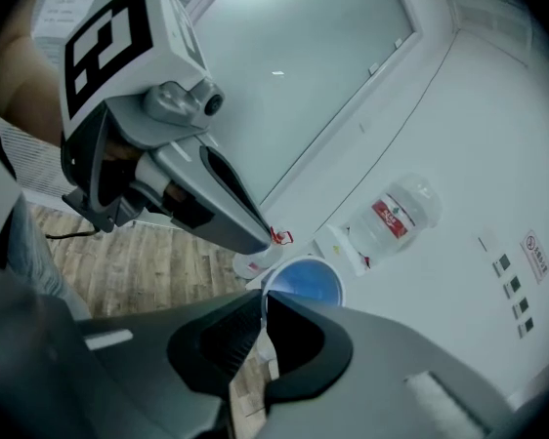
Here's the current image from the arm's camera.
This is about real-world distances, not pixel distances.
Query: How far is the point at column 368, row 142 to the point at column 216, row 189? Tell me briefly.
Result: Just about 117.2 cm.
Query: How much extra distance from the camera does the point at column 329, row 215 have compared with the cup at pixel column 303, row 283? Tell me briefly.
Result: 86.1 cm.
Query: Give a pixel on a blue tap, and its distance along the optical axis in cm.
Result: I can't tell, because I don't see any blue tap.
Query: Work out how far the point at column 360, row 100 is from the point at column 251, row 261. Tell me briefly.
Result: Approximately 131.6 cm.
